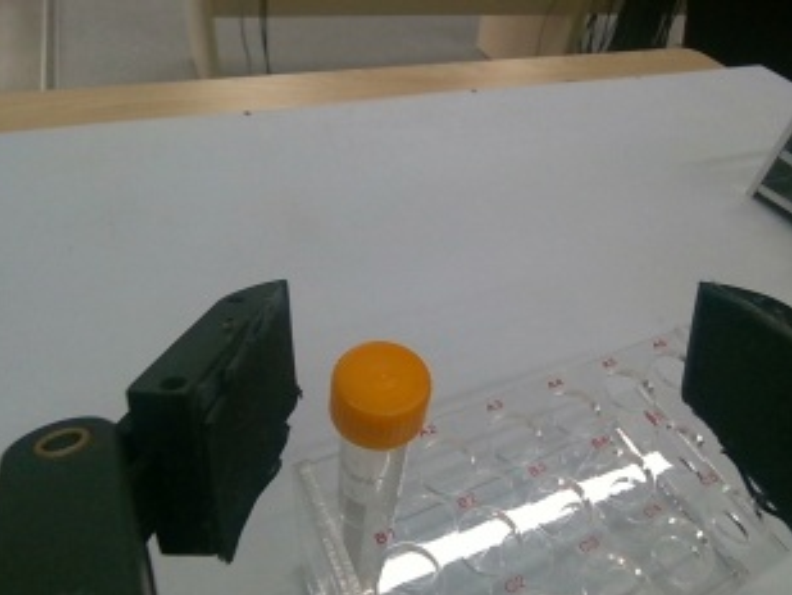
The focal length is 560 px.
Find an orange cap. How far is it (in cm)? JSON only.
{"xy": [383, 385], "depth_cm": 11.3}
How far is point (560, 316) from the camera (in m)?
0.313
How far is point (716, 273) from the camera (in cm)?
36.1
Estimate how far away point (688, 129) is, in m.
0.508
